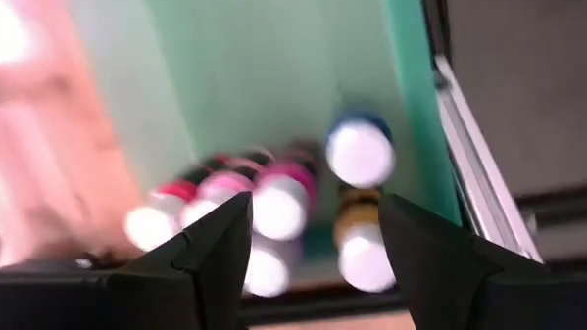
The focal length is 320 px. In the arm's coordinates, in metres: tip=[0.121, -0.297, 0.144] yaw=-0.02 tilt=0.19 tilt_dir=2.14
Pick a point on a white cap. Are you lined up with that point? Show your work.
White cap: at (359, 150)
Where the gripper would land: (319, 148)
Error right in the picture ≈ 0.018 m
Error up in the picture ≈ 0.016 m
Picture right, in the arm's axes = (cos(yaw), sin(yaw)) = (cos(-0.02), sin(-0.02)) = (1.000, -0.020)
Picture up, in the arm's axes = (-sin(yaw), cos(yaw)) = (0.020, 1.000)
Move = error right × picture right + error up × picture up = 0.018 × (1.000, -0.020) + 0.016 × (0.020, 1.000) = (0.018, 0.016) m
Target = tip + move = (0.121, -0.297) + (0.018, 0.016) = (0.139, -0.281) m
Length of the move = √(0.018² + 0.016²) = 0.024 m
Lined up (within 0.02 m)? 0.024 ≥ 0.02, so no
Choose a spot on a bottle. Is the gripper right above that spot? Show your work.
Bottle: at (152, 221)
Where the gripper would land: (319, 148)
Error right in the picture ≈ -0.088 m
Error up in the picture ≈ -0.027 m
Picture right, in the arm's axes = (cos(yaw), sin(yaw)) = (cos(-0.02), sin(-0.02)) = (1.000, -0.020)
Picture up, in the arm's axes = (-sin(yaw), cos(yaw)) = (0.020, 1.000)
Move = error right × picture right + error up × picture up = -0.088 × (1.000, -0.020) + (-0.027) × (0.020, 1.000) = (-0.089, -0.025) m
Target = tip + move = (0.121, -0.297) + (-0.089, -0.025) = (0.032, -0.322) m
Length of the move = √((-0.089)² + (-0.025)²) = 0.092 m
Lined up (within 0.02 m)? 0.092 ≥ 0.02, so no
